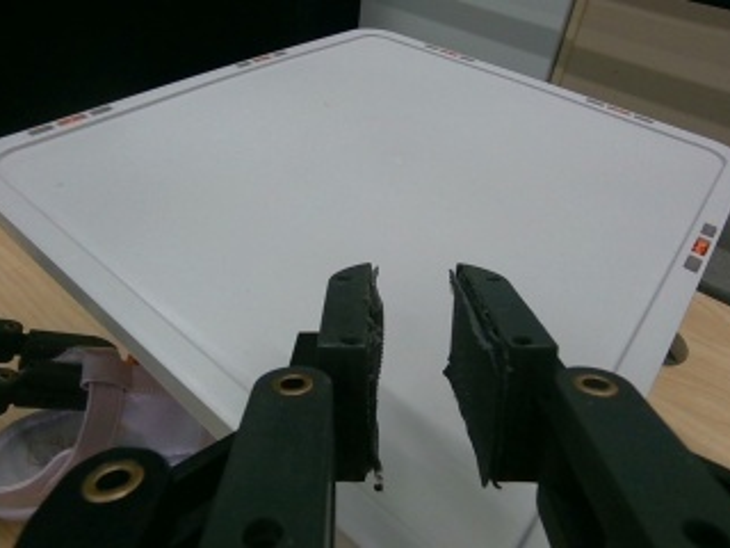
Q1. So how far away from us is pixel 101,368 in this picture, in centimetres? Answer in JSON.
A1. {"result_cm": 23.4}

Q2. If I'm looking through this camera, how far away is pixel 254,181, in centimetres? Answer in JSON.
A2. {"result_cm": 19.2}

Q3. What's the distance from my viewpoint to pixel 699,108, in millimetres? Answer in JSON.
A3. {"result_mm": 1240}

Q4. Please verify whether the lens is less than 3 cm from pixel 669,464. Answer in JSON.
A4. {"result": false}

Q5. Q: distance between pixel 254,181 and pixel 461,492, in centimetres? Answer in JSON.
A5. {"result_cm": 13.4}

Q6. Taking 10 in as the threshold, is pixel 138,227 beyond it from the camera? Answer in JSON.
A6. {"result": false}

